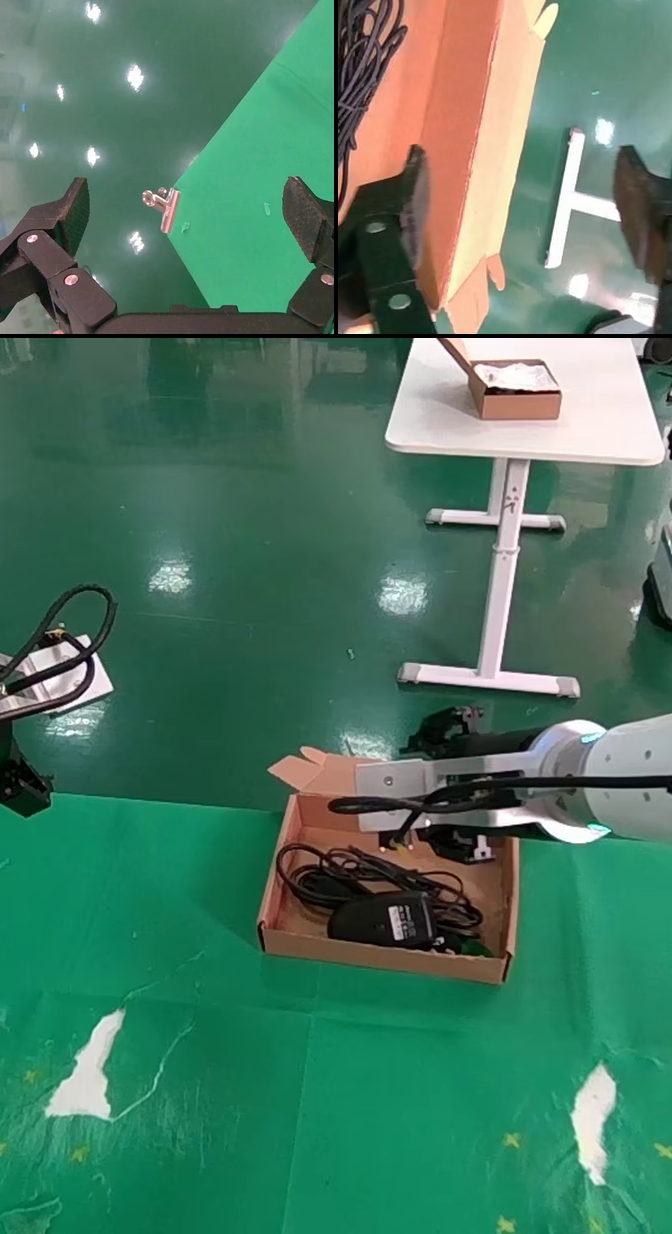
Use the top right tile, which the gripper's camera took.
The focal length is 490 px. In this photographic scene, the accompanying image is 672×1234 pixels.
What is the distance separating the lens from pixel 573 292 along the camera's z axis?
198.2cm

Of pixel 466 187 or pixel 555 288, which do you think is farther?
pixel 555 288

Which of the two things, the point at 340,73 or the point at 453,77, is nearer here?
the point at 340,73

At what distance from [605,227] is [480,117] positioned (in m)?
1.862

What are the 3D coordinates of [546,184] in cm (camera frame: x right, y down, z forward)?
(14.4, 5.8, 173.5)

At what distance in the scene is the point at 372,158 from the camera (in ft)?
1.031

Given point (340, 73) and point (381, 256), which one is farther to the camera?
point (340, 73)

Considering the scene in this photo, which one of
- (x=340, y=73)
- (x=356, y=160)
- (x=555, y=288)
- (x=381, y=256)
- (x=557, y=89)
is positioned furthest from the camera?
(x=555, y=288)

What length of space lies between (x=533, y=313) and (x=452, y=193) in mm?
1579

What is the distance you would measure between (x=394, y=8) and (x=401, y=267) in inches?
9.51

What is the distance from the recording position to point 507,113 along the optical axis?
379 mm

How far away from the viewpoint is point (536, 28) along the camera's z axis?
40.6 cm

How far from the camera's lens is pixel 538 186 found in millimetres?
1702

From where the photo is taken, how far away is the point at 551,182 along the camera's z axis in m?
1.747

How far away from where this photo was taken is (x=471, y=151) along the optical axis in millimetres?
319

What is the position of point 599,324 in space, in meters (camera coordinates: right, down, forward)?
(0.411, 0.687, 2.182)

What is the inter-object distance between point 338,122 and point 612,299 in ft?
7.059

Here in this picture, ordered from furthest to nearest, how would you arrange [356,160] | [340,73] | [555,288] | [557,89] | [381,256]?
1. [555,288]
2. [557,89]
3. [356,160]
4. [340,73]
5. [381,256]

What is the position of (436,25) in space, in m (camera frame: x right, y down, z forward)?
(-0.047, -0.097, 0.332)

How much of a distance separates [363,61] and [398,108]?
0.222ft

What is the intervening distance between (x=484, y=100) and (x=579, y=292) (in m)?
1.821

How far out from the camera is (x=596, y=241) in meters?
2.064

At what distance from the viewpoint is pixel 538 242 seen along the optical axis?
5.781ft
